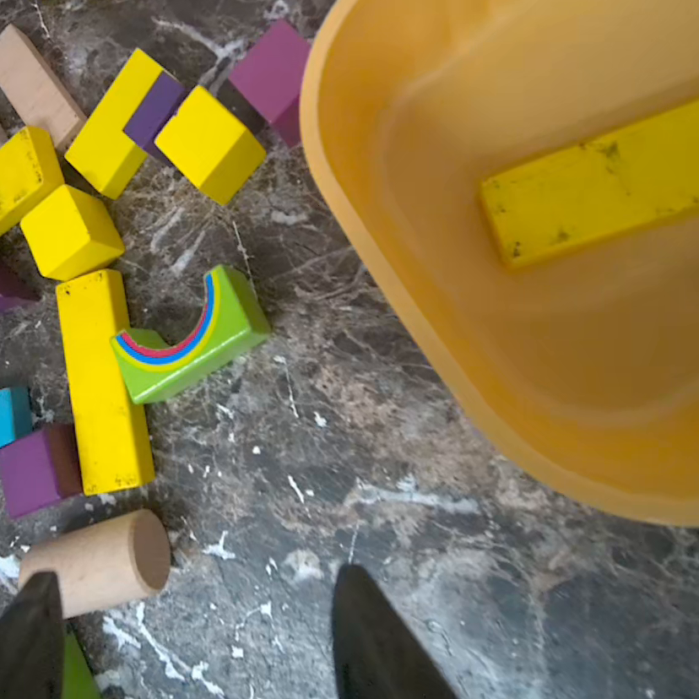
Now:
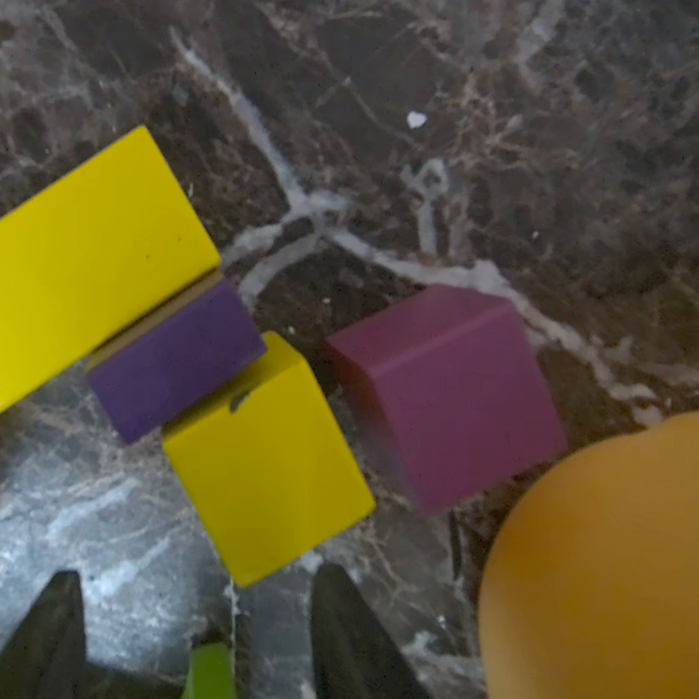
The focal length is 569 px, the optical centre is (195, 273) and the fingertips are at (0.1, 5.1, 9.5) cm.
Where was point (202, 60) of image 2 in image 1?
[166, 21]
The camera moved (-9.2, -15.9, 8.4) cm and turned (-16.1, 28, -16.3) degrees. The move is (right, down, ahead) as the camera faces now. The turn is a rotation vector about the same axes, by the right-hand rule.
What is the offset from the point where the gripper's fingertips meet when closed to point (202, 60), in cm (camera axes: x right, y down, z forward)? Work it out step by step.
Same point in image 1: (166, 21)
Lens distortion: small, but non-square pixels can throw off triangulation
Estimated depth ≈ 12.3 cm
Right of the camera ≈ 0.1 cm
Down from the camera ≈ -4.3 cm
Offset = (right, down, depth) − fingertips = (0.1, -4.3, 12.3) − (0.1, 5.1, 9.5) = (0.0, -9.4, 2.8) cm
Between the fingers? no
